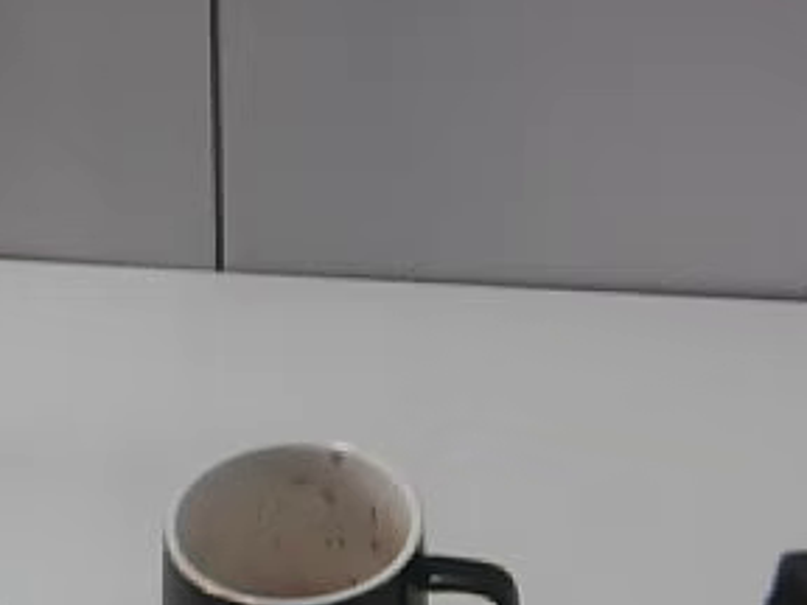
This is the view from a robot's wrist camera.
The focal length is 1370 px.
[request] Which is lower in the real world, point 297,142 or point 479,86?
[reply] point 297,142
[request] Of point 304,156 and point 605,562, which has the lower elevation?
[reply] point 605,562
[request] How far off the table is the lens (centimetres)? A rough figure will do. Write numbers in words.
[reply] thirty-six centimetres
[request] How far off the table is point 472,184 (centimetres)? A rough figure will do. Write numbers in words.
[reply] five centimetres
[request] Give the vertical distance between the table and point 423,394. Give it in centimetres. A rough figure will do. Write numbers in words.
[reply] zero centimetres
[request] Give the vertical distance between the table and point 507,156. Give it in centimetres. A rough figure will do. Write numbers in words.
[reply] seven centimetres
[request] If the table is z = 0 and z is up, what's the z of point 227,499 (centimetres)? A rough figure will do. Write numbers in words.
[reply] seven centimetres
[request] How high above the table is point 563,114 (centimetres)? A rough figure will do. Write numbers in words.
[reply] nine centimetres
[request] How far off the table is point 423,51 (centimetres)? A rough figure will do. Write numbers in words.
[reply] twelve centimetres
